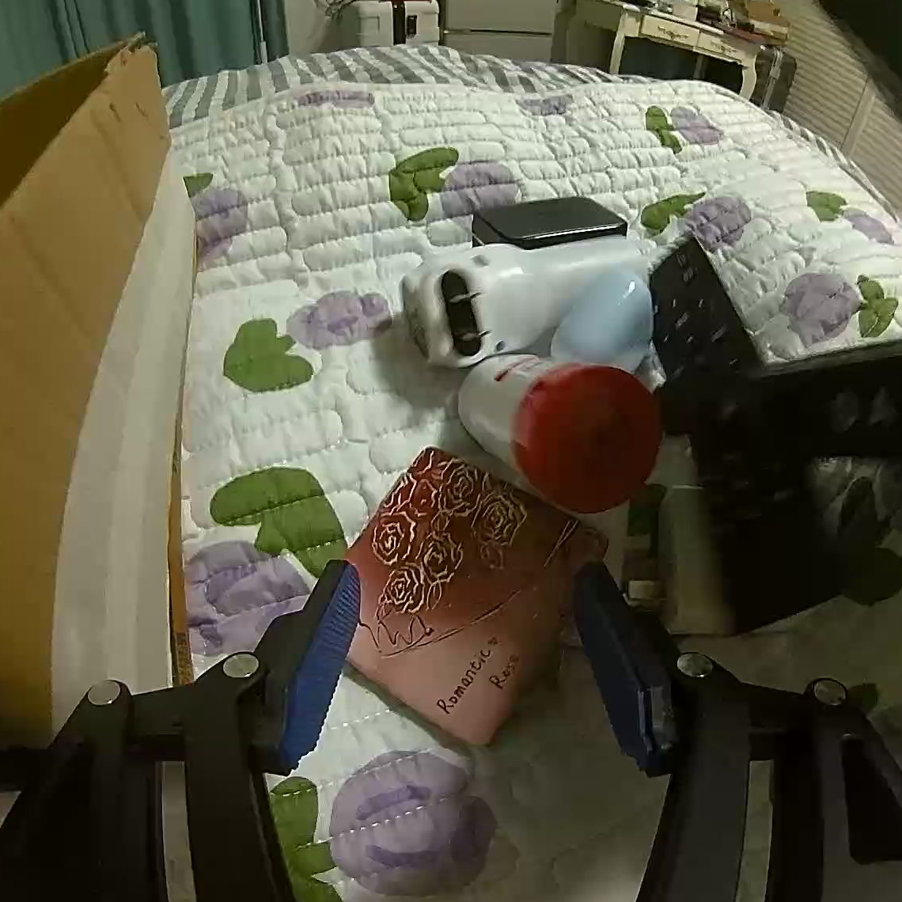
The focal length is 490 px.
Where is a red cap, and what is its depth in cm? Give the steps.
Location: (590, 430)
Edge pixels: (568, 508), (604, 366)
Span in the image = √((604 − 568)² + (508 − 366)²) = 146 px
True span ≈ 3.7 cm
Depth = focal length × true span / span in the image = 490 × 3.7 / 146 = 12.4 cm
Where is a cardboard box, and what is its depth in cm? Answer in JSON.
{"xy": [62, 380], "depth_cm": 6.9}
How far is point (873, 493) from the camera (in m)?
0.130
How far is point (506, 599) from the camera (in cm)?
12.7
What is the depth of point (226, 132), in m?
0.201
